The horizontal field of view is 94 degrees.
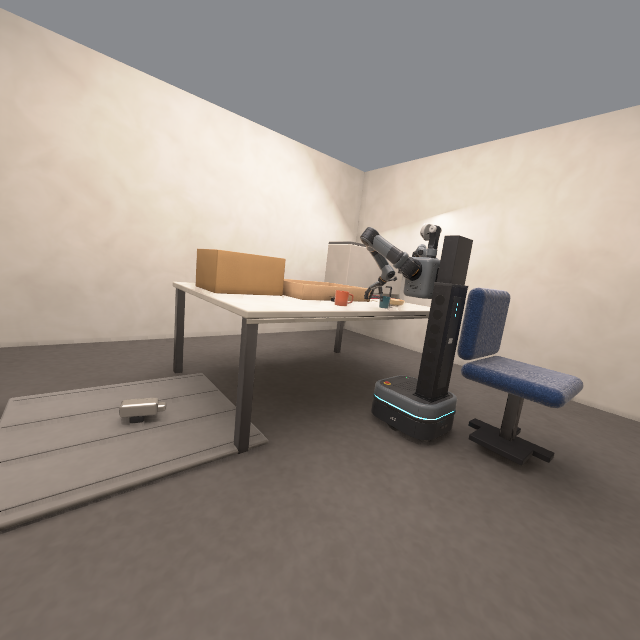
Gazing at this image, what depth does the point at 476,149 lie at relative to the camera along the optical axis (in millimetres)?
3433

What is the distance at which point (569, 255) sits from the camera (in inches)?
110.55

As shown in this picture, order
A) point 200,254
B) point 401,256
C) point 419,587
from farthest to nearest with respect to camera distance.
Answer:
point 200,254, point 401,256, point 419,587

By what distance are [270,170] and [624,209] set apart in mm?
3598

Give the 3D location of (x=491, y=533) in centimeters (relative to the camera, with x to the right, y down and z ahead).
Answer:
(68.4, 85.2, 117.1)

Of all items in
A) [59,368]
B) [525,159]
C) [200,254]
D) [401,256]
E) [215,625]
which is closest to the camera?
[215,625]

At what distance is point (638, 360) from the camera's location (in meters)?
2.476

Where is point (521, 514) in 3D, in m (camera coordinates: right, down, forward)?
(0.885, 0.855, 1.290)

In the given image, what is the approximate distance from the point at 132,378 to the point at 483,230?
380.4 cm

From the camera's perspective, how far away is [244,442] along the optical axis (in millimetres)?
1484

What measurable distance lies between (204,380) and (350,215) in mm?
3567

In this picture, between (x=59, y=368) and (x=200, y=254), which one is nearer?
(x=200, y=254)

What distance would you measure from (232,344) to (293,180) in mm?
2339

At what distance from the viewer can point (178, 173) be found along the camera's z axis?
310.8 centimetres

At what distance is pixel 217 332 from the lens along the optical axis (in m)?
3.722

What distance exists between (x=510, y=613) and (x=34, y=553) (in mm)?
1465

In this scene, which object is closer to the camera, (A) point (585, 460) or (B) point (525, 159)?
(A) point (585, 460)

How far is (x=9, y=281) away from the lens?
2483 mm

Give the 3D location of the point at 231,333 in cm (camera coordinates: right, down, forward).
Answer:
(-115.9, 17.7, 384.5)

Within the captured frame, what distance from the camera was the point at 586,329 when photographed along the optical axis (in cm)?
272.5

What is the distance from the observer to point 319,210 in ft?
14.241

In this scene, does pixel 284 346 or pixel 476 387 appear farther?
pixel 284 346

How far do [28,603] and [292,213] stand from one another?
3989 millimetres
